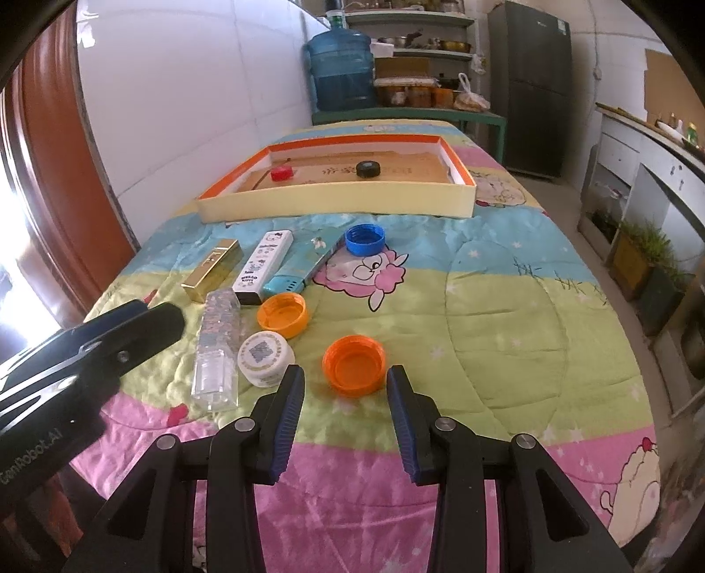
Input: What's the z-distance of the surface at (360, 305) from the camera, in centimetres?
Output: Its depth is about 16.9 cm.
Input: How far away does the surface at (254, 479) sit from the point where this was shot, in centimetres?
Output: It's 6.3 cm away.
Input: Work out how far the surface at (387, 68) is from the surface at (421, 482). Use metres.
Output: The distance is about 1.321 m.
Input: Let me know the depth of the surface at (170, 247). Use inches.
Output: Close to 10.2 in.
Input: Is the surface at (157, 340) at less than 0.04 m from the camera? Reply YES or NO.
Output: NO
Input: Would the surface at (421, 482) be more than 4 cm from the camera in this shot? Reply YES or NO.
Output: YES
